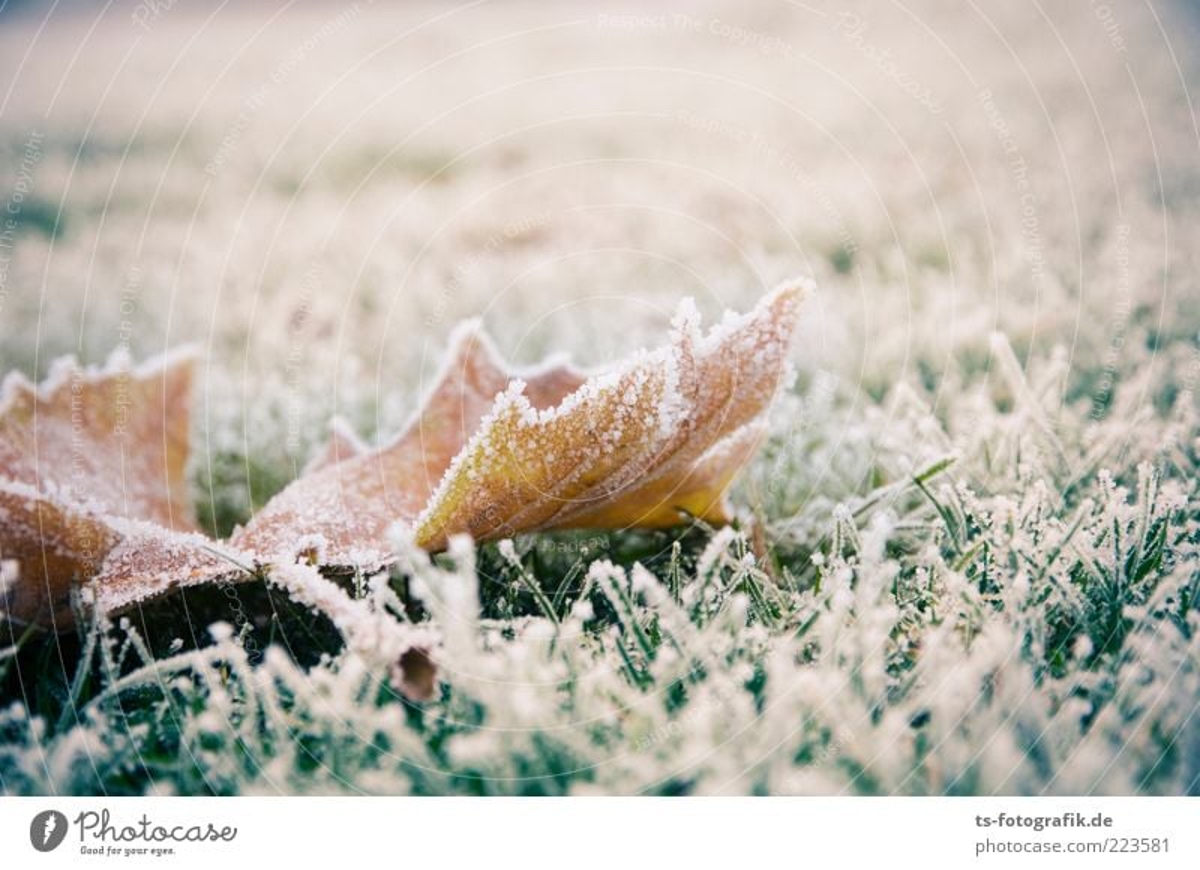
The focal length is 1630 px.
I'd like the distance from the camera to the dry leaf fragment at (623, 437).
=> 0.252 meters
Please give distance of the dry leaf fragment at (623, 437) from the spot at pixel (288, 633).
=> 0.068 meters
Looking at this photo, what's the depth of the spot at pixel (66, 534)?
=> 0.254 meters
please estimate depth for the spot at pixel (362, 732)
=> 0.255 meters
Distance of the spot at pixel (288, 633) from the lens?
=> 0.272 meters
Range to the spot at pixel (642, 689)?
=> 0.259 meters
